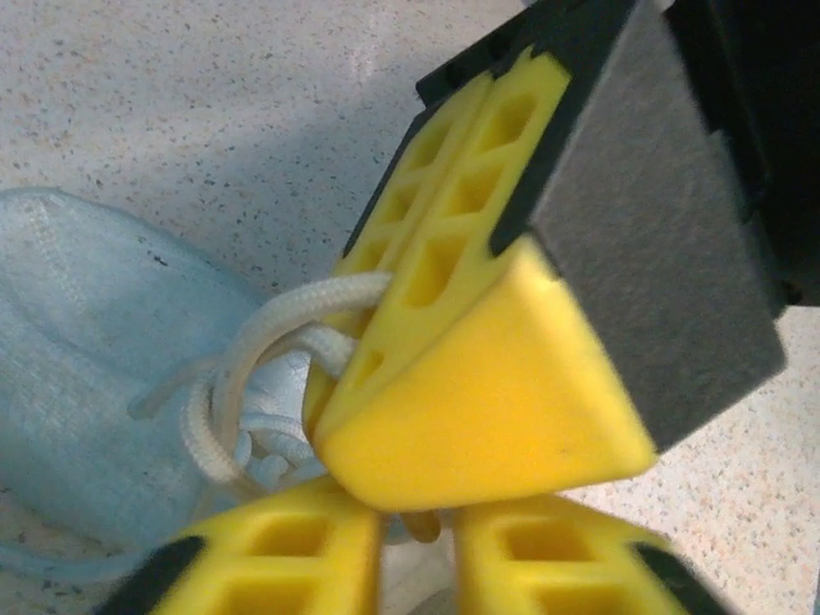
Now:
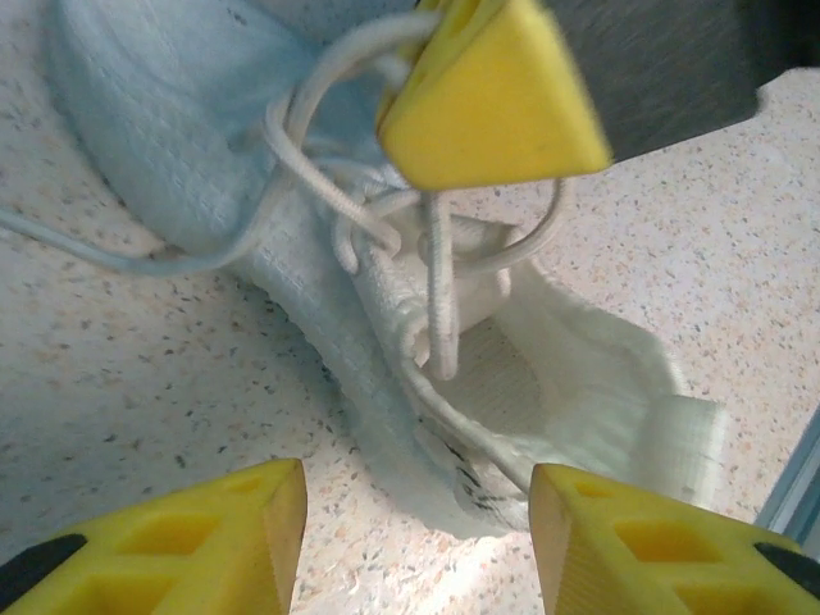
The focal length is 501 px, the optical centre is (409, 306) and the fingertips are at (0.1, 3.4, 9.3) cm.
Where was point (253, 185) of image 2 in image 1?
[158, 462]
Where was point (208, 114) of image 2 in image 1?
[108, 376]
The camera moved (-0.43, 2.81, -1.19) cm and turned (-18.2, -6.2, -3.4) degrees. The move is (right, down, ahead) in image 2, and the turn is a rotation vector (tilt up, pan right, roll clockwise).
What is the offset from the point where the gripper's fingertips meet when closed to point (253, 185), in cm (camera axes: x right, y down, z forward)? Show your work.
Match in image 1: (158, 462)
Lens distortion: small
Without the rotation = (158, 462) rotated by (18.2, 6.2, 3.4) degrees = (228, 283)
Disparity in y = 283 − 185 = 98 px
Pixels from centre = 283 − 306 = -23 px
Depth = (focal length × move down − pixels from centre × move ahead) ÷ disparity = (501 × 2.81 − (-23) × (-1.19)) ÷ 98 = (1407.81 − 27.37) ÷ 98 = 1380.44 ÷ 98 = 14.1 cm
Right of the camera = (x − centre x) × depth ÷ focal length = (253 − 409) × 14.1 ÷ 501 = -4.4 cm
Down from the camera = (y − centre y) × depth ÷ focal length = (185 − 306) × 14.1 ÷ 501 = -3.4 cm
Offset = (right, down, depth) − fingertips = (-4.4, -3.4, 14.1) − (0.1, 3.4, 9.3) = (-4.5, -6.8, 4.8) cm
Would closing now pinch that exact spot? no
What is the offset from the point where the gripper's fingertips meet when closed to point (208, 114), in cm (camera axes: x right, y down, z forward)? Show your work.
Match in image 1: (108, 376)
Lens distortion: small
Without the rotation = (108, 376) rotated by (18.2, 6.2, 3.4) degrees = (176, 200)
Disparity in y = 200 − 114 = 86 px
Pixels from centre = 200 − 306 = -106 px
Depth = (focal length × move down − pixels from centre × move ahead) ÷ disparity = (501 × 2.81 − (-106) × (-1.19)) ÷ 86 = (1407.81 − 126.14) ÷ 86 = 1281.67 ÷ 86 = 14.9 cm
Right of the camera ≈ -6.1 cm
Down from the camera ≈ -5.8 cm
Offset = (right, down, depth) − fingertips = (-6.1, -5.8, 14.9) − (0.1, 3.4, 9.3) = (-6.2, -9.2, 5.6) cm
Would closing now pinch that exact spot? no
